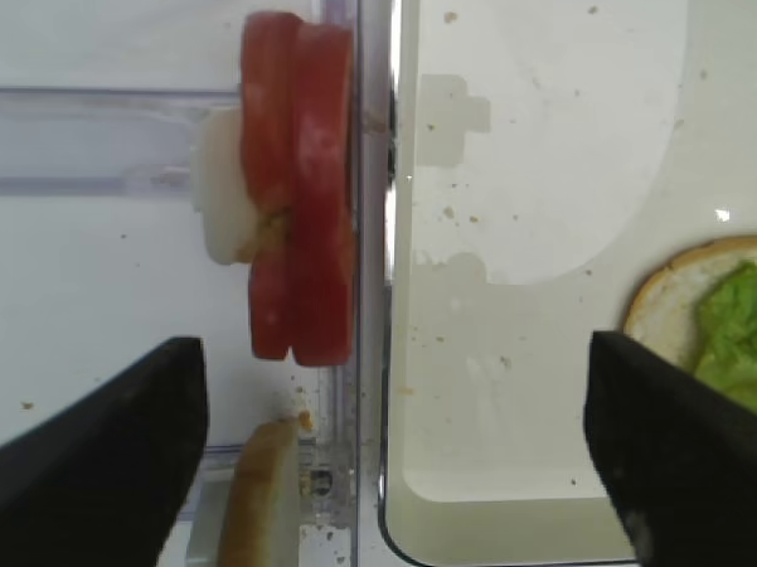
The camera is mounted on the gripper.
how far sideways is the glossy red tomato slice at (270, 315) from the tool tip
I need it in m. 0.032 metres left
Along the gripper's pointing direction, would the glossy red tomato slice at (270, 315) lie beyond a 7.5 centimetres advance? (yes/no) No
